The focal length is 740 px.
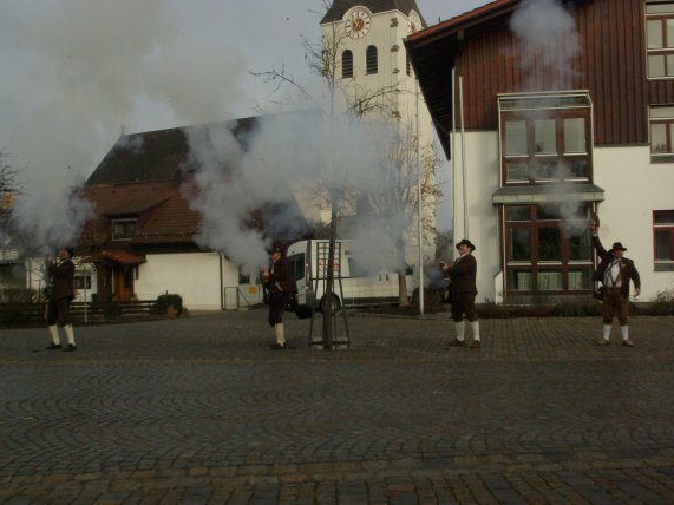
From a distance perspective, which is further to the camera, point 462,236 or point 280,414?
point 462,236

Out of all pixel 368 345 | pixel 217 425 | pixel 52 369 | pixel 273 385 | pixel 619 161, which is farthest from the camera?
pixel 619 161

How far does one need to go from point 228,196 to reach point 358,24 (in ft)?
29.5

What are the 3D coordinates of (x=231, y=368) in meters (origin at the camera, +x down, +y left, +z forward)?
(1.79, 1.62, 11.42)

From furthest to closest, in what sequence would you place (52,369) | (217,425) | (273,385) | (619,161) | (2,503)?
(619,161)
(52,369)
(273,385)
(217,425)
(2,503)

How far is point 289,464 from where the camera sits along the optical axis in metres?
5.90

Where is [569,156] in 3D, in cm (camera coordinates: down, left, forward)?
(-312, -755, 2392)

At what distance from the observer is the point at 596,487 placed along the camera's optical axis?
17.0ft

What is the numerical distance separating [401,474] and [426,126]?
26.1 metres

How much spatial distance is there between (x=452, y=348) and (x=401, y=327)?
5.16 metres

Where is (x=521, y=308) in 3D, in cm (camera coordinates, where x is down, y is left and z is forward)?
(159, -523, 2096)

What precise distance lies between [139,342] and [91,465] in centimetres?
1031

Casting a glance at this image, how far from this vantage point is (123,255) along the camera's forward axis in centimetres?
3756

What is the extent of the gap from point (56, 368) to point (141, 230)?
27226 millimetres

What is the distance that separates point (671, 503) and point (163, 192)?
1512 inches

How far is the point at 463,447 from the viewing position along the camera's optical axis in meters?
6.28

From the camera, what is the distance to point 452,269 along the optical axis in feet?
43.5

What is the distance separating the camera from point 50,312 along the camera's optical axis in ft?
46.5

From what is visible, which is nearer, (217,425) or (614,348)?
(217,425)

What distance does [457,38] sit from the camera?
24620mm

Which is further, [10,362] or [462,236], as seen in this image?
[462,236]

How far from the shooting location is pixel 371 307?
27.0m

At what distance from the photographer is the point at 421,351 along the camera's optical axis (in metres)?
13.2
